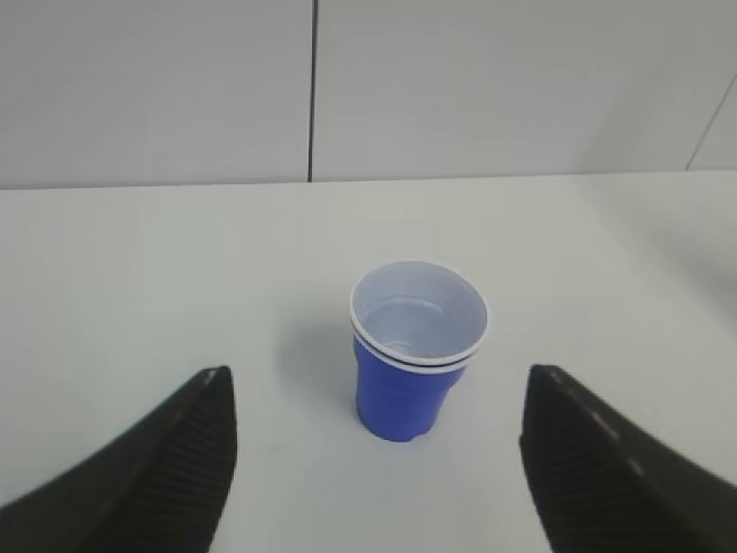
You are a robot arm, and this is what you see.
> Point 173,456 closer than point 455,436?
yes
> Point 627,451 closer than point 451,521?
yes
> Point 455,280 closer than point 666,290?
yes
> What is the Euclidean distance between point 455,436 and point 455,280 in mm? A rough figure will do. Reply in plain English.
The estimated distance from point 455,280 to point 455,436 is 95 mm.
